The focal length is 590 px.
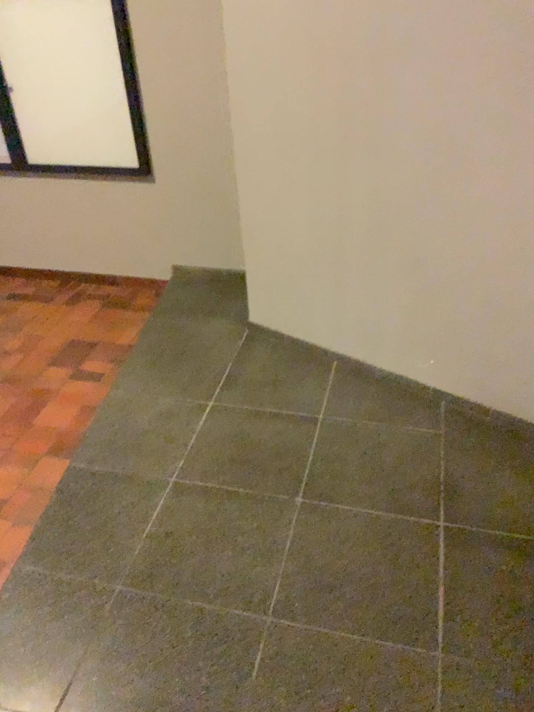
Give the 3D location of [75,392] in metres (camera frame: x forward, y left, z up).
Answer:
(3.46, 1.11, -0.26)

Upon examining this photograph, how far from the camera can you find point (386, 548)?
2.30m

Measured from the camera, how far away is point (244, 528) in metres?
2.41

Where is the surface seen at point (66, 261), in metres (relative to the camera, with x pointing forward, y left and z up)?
(4.60, 1.54, 0.67)

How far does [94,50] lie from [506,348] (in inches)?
116

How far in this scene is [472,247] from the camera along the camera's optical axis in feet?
8.32

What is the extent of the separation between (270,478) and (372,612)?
744mm

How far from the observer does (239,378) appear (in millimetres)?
3248

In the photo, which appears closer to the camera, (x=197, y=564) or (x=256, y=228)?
(x=197, y=564)

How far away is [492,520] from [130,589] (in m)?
1.43

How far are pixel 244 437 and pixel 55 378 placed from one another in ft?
4.59

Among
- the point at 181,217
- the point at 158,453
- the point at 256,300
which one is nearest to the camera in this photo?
the point at 158,453

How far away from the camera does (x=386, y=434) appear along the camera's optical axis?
9.29 feet

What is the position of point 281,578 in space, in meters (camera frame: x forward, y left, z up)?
(2.21, -0.06, -0.86)

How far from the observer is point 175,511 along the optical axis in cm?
250

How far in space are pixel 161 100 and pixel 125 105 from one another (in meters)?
0.24

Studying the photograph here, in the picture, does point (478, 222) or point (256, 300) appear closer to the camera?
point (478, 222)

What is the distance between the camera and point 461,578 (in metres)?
2.18

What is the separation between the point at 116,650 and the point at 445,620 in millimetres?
1125

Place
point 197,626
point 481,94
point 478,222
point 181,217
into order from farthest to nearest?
point 181,217, point 478,222, point 481,94, point 197,626

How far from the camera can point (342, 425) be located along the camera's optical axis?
9.50 ft

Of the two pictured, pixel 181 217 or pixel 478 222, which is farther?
pixel 181 217

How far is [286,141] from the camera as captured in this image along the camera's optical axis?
2.85 m
